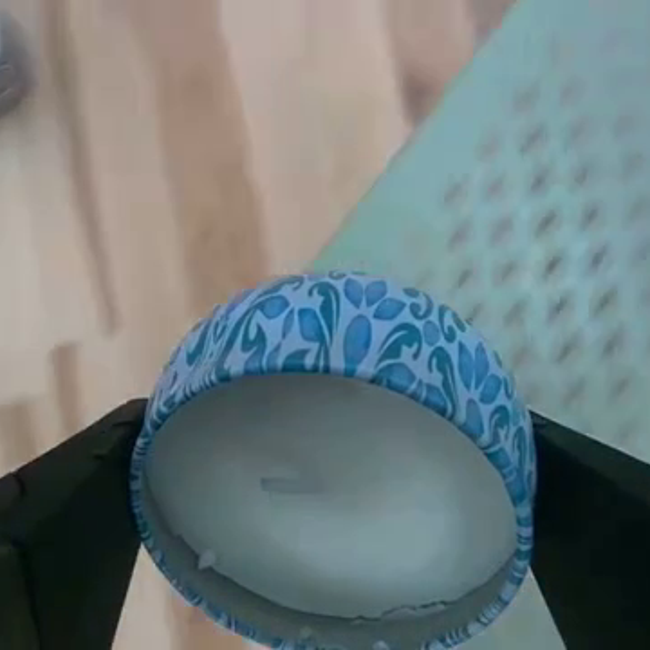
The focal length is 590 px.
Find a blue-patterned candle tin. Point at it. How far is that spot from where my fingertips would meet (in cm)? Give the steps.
Where the fingertips would meet: at (328, 426), depth ≈ 10.9 cm
Blue-patterned candle tin: at (336, 459), depth ≈ 9.2 cm
Ahead = object depth - fingertip depth = 9.2 - 10.9 = -1.7 cm
Right of the fingertips ≈ 0.0 cm
Down from the fingertips ≈ 0.2 cm
Distance = √(ahead² + right² + down²) = √((-1.7)² + 0.0² + 0.2²) = 1.7 cm
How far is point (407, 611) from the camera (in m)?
0.098
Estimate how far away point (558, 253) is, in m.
0.150
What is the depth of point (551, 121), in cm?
15.0
